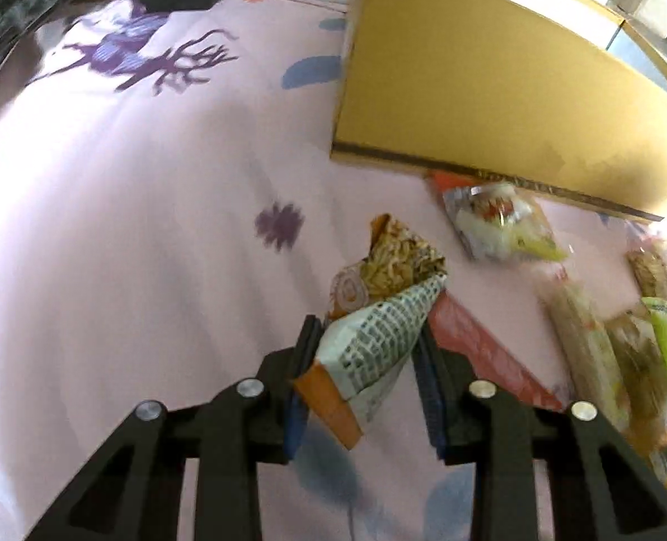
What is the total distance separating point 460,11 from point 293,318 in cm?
14.9

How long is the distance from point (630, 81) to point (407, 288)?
0.161 metres

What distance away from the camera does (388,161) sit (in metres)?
0.188

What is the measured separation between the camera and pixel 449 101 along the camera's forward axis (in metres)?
0.144

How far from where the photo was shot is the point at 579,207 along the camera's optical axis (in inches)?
8.24

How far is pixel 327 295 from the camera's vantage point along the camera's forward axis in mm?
159

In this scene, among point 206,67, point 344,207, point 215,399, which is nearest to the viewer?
point 215,399

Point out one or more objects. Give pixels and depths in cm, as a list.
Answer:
- noodle snack packet (381, 328): 8.2 cm

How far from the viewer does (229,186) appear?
0.576ft

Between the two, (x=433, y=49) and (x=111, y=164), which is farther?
(x=111, y=164)

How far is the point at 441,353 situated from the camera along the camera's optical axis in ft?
0.296

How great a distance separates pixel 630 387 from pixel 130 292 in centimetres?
27.9

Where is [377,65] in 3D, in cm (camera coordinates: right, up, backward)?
(1.8, 9.0, -13.1)

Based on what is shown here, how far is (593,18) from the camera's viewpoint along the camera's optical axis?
21.7 cm

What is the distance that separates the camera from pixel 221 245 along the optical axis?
162 mm

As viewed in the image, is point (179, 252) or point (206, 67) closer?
point (179, 252)

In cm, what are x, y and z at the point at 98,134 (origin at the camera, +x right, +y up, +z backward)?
(-16.2, 8.6, -18.0)

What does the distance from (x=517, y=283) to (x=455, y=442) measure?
0.137 meters
